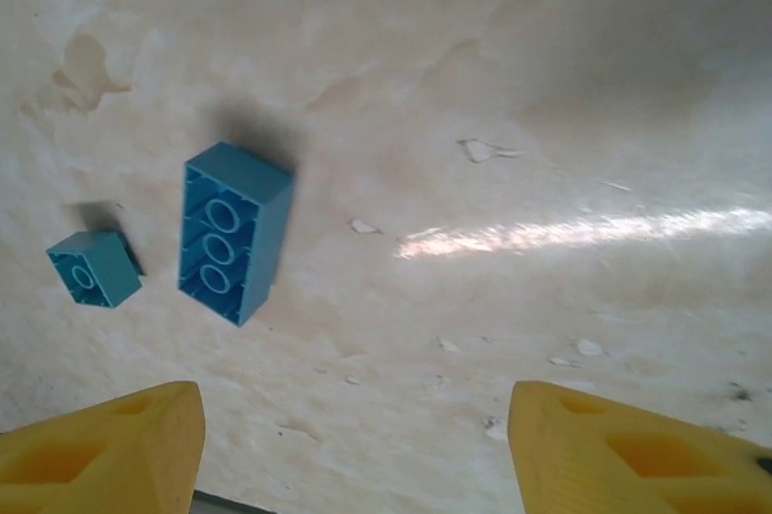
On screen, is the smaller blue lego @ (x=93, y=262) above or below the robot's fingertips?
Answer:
Above
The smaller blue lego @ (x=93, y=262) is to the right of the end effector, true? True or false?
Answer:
False
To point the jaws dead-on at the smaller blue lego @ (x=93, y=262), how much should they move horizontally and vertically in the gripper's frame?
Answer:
Left 0.118 metres / down 0.049 metres
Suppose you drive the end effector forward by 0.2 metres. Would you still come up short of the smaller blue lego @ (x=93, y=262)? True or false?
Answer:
False
